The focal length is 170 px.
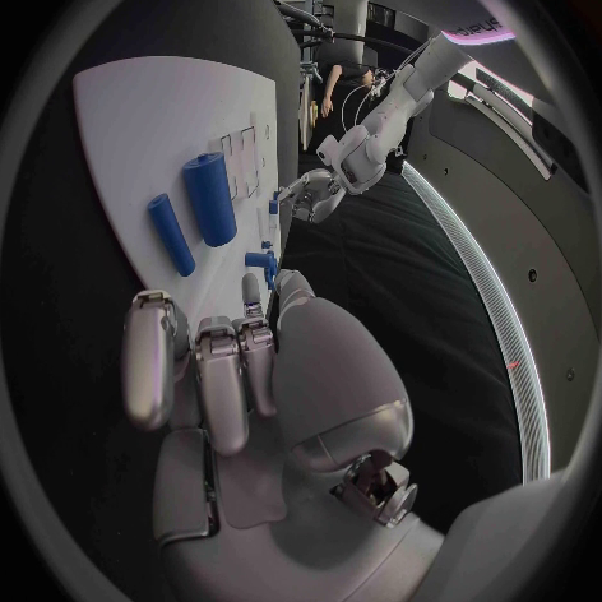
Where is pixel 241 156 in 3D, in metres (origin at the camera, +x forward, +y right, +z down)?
(0.175, -0.072, -0.142)

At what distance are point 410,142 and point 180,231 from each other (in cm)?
388.4

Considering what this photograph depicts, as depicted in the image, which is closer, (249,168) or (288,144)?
(249,168)

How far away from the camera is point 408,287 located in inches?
39.92

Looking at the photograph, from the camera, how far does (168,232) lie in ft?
0.306

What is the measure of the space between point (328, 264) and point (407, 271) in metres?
0.587

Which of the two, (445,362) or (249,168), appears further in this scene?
(445,362)

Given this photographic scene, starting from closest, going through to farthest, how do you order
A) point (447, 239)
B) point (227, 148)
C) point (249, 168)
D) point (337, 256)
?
point (227, 148) → point (249, 168) → point (337, 256) → point (447, 239)

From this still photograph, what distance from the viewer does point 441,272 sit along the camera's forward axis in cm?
111.9

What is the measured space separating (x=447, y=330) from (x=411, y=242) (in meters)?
0.693

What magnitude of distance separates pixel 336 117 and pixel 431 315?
2.686m

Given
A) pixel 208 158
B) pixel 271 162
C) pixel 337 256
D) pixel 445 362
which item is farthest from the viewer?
pixel 337 256

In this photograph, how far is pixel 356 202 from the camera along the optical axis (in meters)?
1.580

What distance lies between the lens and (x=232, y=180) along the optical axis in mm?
173

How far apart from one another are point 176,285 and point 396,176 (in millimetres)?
3101

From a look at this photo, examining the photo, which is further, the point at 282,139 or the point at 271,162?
the point at 282,139

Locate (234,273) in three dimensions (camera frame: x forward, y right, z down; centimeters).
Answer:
(23.3, -9.5, -3.1)

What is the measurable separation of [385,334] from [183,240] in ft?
3.061

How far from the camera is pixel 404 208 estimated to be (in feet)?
5.339

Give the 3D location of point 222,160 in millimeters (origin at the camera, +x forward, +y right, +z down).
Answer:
(111, -62, -90)

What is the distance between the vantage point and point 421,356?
781 mm

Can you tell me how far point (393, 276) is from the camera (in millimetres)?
1061

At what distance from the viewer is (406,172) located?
7.778ft
